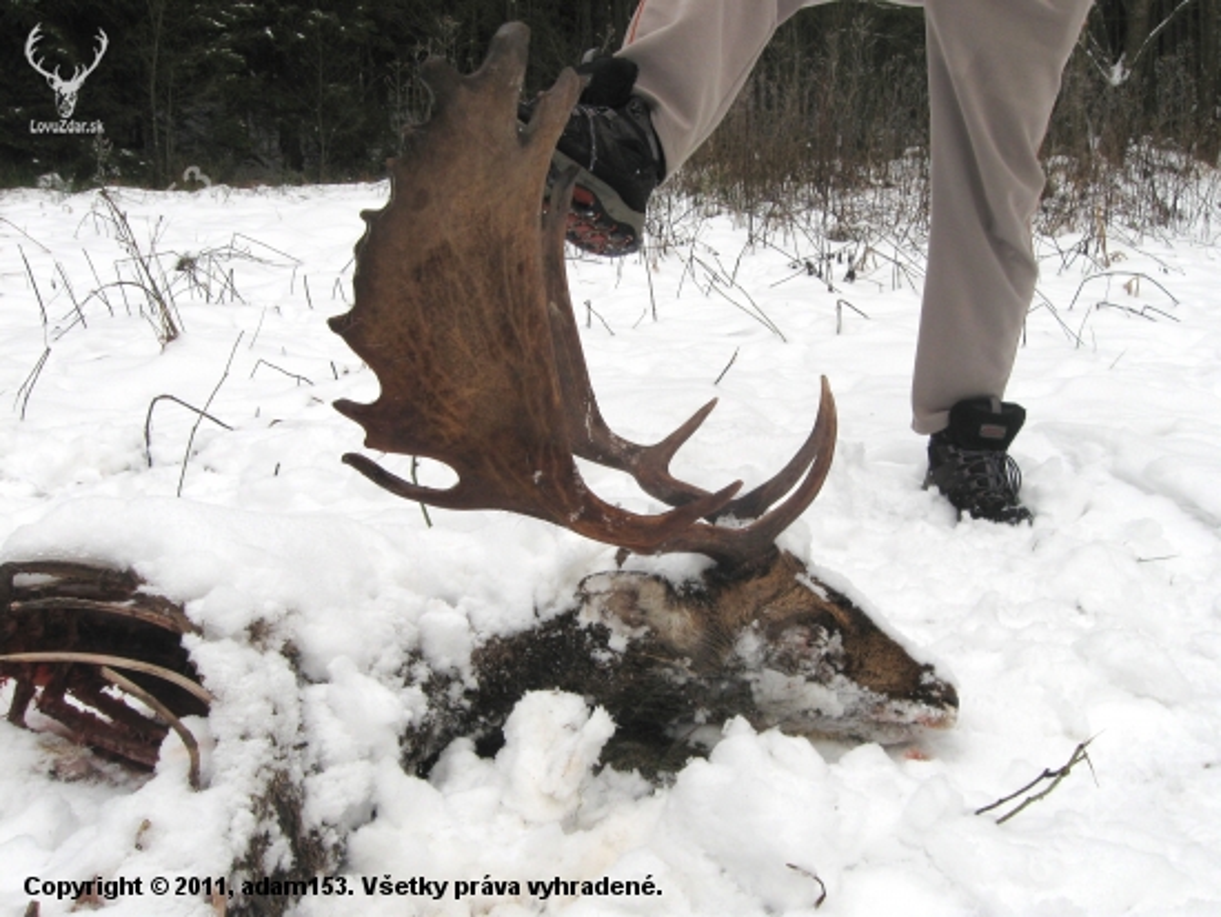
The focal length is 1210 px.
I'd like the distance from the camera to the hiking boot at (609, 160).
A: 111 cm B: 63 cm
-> A
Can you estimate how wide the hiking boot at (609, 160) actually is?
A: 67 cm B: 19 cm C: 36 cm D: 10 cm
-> D
